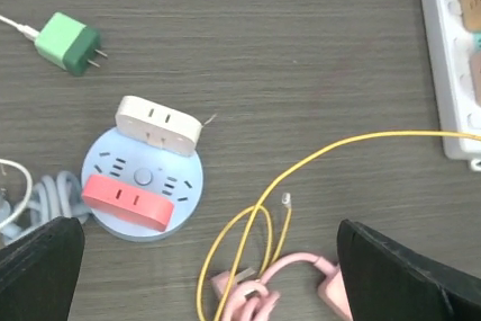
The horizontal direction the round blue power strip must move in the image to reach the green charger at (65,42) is left.
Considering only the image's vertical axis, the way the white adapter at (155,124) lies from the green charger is down.
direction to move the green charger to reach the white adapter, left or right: right
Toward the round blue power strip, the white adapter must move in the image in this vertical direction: down.
